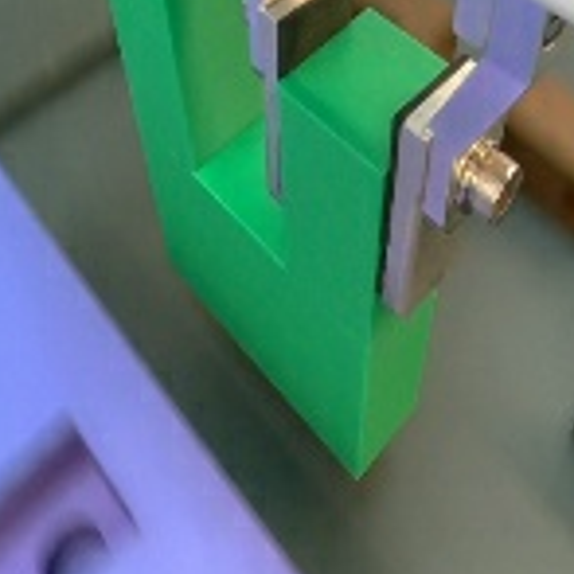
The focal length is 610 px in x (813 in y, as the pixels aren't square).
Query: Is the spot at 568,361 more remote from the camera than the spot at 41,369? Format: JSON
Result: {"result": true}
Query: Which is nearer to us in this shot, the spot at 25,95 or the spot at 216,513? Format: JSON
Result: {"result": "spot at 216,513"}
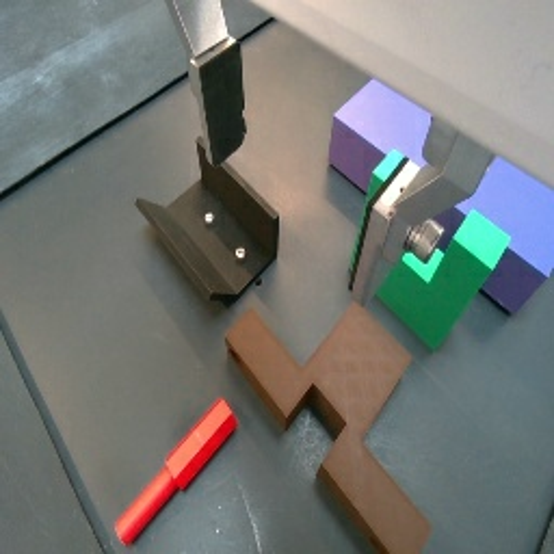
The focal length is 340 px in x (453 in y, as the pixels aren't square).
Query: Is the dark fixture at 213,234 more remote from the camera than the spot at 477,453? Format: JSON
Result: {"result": true}
